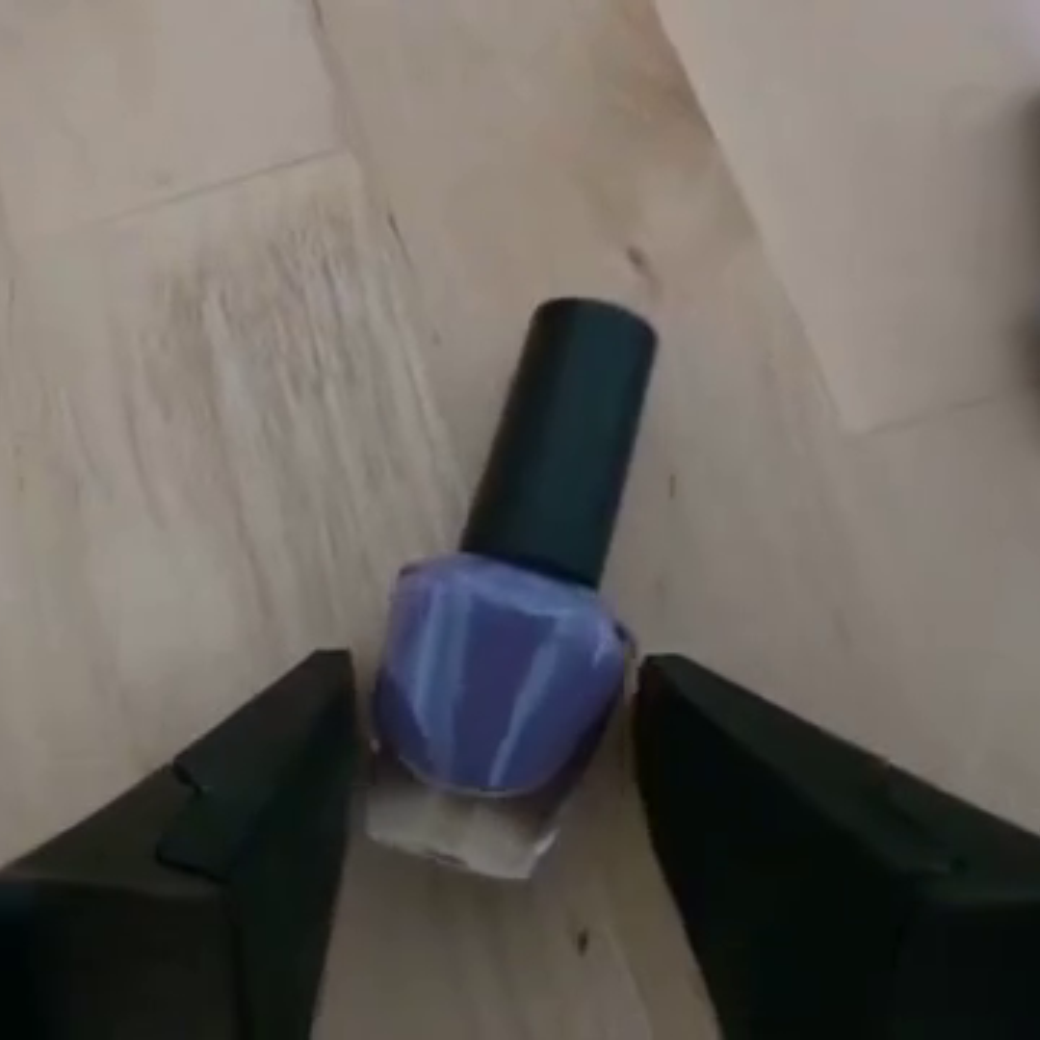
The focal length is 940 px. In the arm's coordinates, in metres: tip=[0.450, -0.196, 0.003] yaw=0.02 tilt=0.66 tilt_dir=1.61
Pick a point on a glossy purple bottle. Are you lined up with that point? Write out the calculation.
Glossy purple bottle: at (498, 680)
Spot straight below the gripper: (490, 683)
Error right in the picture ≈ -0.001 m
Error up in the picture ≈ -0.003 m
Picture right, in the arm's axes = (cos(yaw), sin(yaw)) = (cos(0.02), sin(0.02)) = (1.000, 0.020)
Picture up, in the arm's axes = (-sin(yaw), cos(yaw)) = (-0.020, 1.000)
Move = error right · picture right + error up · picture up = -0.001 · (1.000, 0.020) + (-0.003) · (-0.020, 1.000) = (-0.001, -0.003) m
New position = tip + move = (0.450, -0.196) + (-0.001, -0.003) = (0.449, -0.199) m
Length of the move = √((-0.001)² + (-0.003)²) = 0.003 m
Lined up (within 0.02 m)? 0.003 < 0.02, so yes
